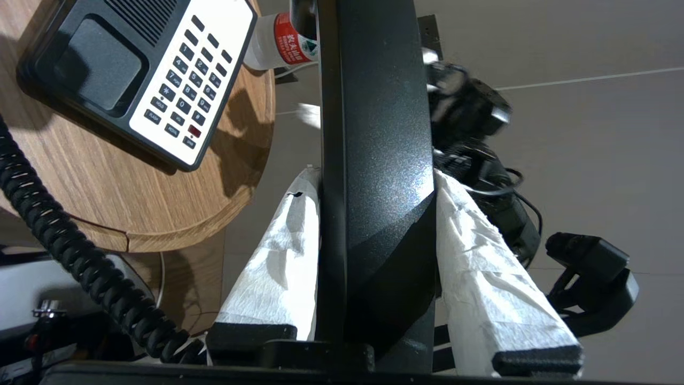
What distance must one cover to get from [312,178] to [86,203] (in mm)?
274

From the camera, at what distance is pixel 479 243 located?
0.080 metres

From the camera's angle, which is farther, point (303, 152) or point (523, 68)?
point (303, 152)

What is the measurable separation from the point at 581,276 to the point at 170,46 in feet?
1.317

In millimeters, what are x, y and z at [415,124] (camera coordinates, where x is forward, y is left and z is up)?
(100, -20, 21)

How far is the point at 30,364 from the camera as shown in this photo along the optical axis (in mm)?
542

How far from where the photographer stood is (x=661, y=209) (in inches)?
33.10

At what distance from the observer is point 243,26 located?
1.303ft

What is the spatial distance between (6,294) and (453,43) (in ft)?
3.132

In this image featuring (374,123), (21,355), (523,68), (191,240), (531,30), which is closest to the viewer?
(374,123)

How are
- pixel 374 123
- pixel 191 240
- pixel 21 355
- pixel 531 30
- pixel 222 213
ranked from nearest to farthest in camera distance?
pixel 374 123
pixel 191 240
pixel 222 213
pixel 21 355
pixel 531 30

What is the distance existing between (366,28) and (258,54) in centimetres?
40.7

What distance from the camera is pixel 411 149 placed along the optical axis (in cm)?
9.9

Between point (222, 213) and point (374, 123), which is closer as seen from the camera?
point (374, 123)

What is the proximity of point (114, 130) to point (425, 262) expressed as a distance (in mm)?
292

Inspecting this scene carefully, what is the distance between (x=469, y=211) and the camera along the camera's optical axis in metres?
0.090

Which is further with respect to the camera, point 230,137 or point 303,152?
point 303,152

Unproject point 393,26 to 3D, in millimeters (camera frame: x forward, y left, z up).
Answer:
(103, -15, 51)

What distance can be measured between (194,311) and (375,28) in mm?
1306

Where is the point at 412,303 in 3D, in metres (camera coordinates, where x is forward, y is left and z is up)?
(0.094, -0.018, -0.029)

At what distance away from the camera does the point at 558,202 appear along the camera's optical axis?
92.4cm

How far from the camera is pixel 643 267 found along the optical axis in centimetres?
84.0

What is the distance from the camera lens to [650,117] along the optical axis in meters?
0.872
